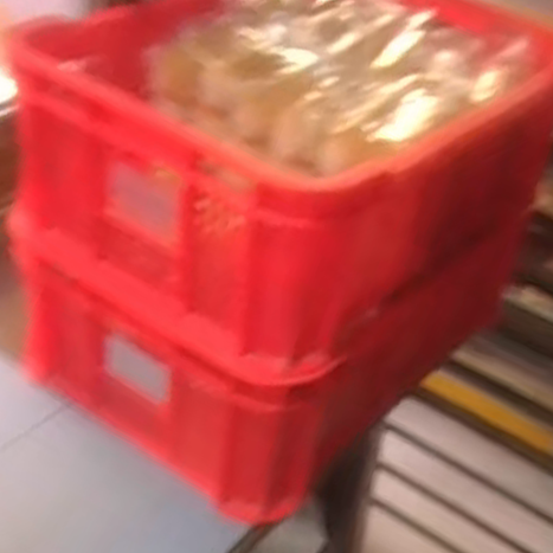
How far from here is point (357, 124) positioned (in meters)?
0.82

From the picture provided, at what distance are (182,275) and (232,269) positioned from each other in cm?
5.7

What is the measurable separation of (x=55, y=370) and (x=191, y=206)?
0.30m

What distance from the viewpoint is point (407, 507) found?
192.2 centimetres

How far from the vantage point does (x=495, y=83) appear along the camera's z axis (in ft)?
3.02

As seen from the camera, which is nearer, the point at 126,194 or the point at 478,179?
the point at 126,194

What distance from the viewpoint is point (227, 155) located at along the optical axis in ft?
2.70

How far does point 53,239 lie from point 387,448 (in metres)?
1.25

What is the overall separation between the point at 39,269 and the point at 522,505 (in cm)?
136.6

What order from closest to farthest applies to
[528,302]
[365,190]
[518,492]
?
[365,190] < [528,302] < [518,492]

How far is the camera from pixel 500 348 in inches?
74.26

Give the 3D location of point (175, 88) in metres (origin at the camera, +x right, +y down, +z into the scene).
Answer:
(-0.095, -0.178, 0.897)

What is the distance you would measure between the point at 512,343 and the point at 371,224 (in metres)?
1.23

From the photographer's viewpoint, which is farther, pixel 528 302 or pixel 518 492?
pixel 518 492

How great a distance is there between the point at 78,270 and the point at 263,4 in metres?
0.34

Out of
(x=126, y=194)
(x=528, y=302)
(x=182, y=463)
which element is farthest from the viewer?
(x=528, y=302)

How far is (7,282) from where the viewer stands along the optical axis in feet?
3.60

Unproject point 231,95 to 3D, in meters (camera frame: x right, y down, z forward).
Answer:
(-0.041, -0.169, 0.878)

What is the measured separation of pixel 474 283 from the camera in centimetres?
101.8

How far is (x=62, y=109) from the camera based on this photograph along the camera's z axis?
0.77m

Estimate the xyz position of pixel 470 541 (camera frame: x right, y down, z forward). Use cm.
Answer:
(40.9, 55.9, 190.9)

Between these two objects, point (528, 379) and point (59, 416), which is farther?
point (528, 379)

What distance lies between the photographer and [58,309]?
34.69 inches
